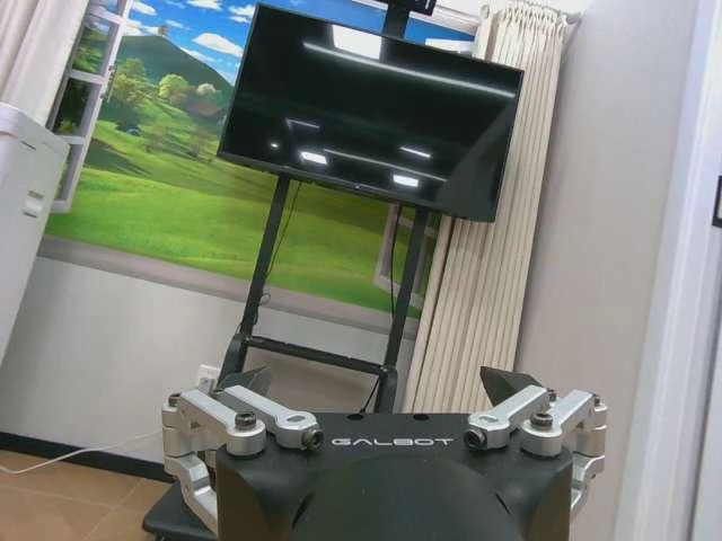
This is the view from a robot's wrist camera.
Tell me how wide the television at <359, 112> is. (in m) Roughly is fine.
0.55 m
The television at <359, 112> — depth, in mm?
1487 mm
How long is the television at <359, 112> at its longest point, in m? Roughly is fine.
0.94 m
